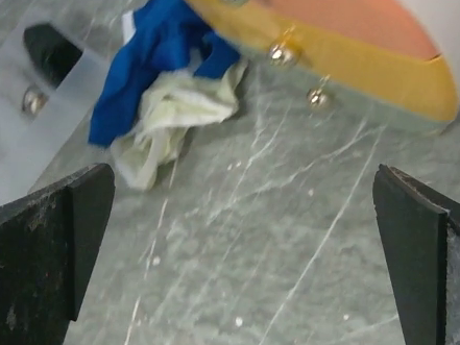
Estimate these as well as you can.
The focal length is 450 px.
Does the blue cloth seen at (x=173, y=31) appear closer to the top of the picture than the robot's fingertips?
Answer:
Yes
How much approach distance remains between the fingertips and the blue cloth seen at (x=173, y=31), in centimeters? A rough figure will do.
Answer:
Around 28 cm
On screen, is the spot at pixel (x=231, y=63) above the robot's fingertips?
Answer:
Yes
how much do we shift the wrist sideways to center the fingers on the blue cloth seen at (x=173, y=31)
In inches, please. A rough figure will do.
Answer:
Left 3 in
